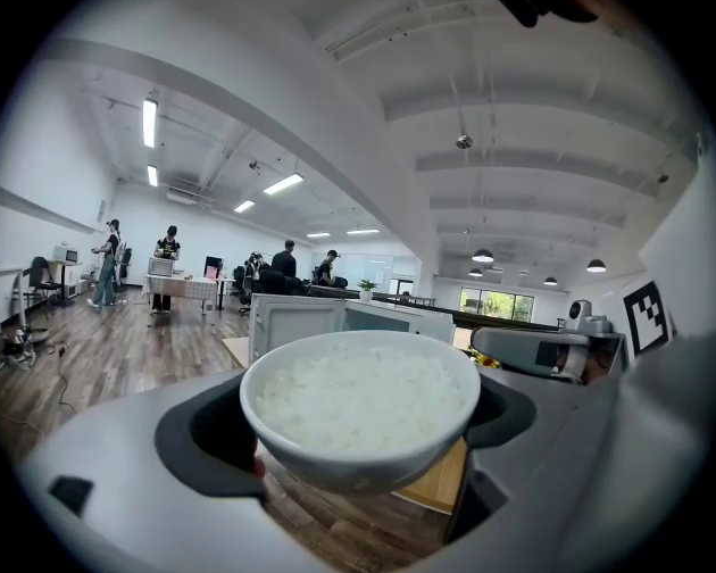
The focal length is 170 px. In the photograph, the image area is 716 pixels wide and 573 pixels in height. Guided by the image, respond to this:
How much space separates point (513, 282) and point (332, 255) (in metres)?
6.041

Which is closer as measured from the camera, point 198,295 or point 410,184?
point 198,295

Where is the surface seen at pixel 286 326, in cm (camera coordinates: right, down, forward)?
(-23.3, 13.3, 53.5)

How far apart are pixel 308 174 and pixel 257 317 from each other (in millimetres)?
3980

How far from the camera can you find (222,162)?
2.689 m

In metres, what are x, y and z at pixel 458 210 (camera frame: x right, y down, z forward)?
(2.704, -2.028, 4.034)

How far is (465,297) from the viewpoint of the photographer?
5619 mm

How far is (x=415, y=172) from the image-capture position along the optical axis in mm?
3137

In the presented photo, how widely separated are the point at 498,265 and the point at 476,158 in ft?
13.498

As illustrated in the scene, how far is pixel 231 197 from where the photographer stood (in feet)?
13.721

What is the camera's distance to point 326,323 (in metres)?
0.674

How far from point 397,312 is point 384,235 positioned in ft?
16.988

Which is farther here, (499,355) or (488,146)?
(488,146)

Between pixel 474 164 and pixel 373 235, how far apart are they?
3.534m

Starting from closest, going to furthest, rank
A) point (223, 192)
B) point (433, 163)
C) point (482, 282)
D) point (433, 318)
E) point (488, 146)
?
1. point (433, 318)
2. point (488, 146)
3. point (433, 163)
4. point (223, 192)
5. point (482, 282)

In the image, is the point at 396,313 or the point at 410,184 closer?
the point at 396,313

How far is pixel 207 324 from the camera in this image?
2.384 metres

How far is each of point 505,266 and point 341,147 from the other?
6.392 metres

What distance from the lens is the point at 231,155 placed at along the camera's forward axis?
2531mm

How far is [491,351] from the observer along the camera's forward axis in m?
0.133

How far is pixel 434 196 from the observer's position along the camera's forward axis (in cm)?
398.2

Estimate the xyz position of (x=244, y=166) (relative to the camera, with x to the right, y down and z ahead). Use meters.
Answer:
(-2.569, -2.733, 3.018)

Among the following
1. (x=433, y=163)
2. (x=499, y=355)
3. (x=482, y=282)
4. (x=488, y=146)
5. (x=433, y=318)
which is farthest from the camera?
(x=482, y=282)
